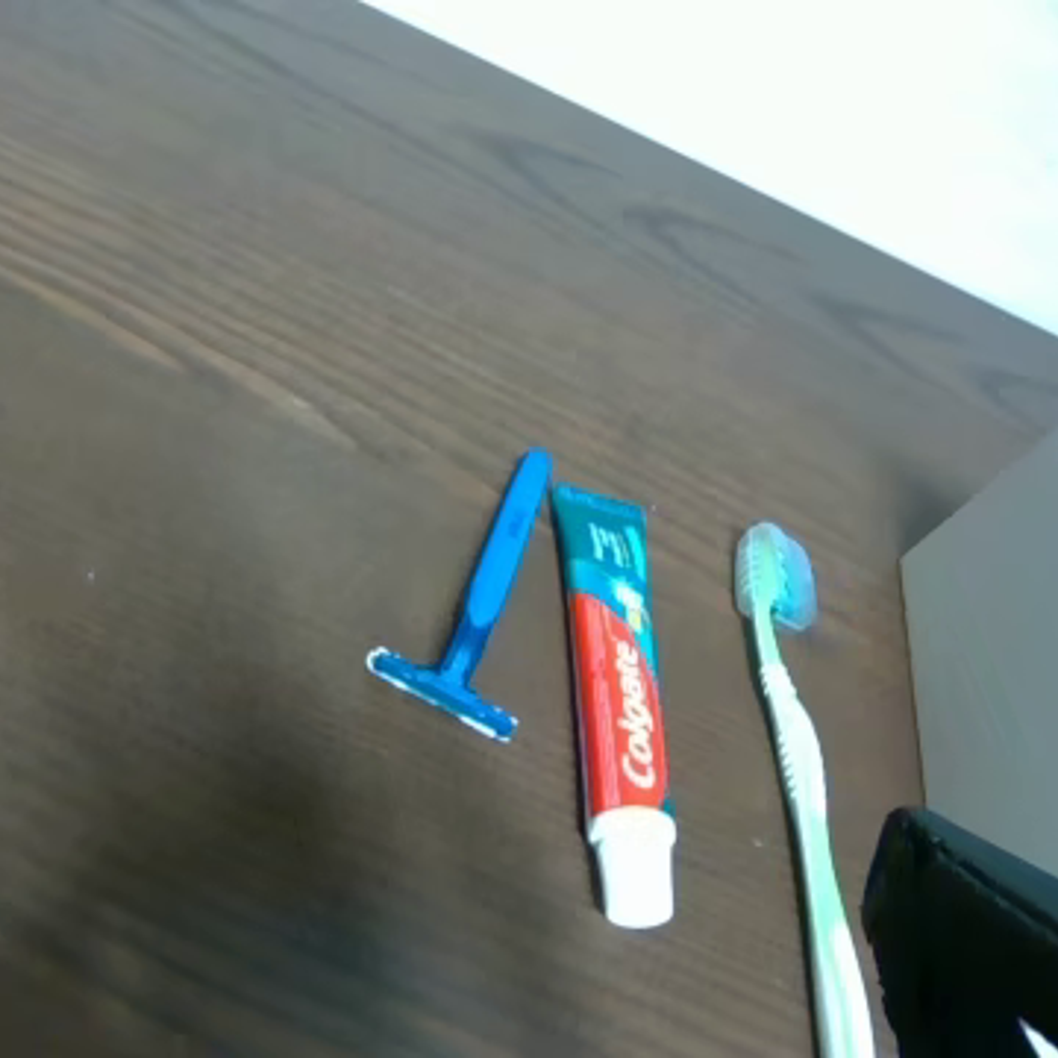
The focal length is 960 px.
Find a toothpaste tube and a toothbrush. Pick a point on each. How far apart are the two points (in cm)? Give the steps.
Toothpaste tube: pixel (601, 524), depth: about 31.6 cm
Toothbrush: pixel (777, 598), depth: about 32.4 cm
Difference in the image plane: about 6.7 cm
Depth difference = 32.4 - 31.6 = 0.8 cm
Distance = sqrt(difference in the image plane^2 + depth difference^2) = sqrt(6.7^2 + 0.8^2) = 6.7 cm
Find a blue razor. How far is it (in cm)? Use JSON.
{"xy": [436, 686], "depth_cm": 26.1}
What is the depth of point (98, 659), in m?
0.239
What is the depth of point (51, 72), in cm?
39.6
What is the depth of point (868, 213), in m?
0.567
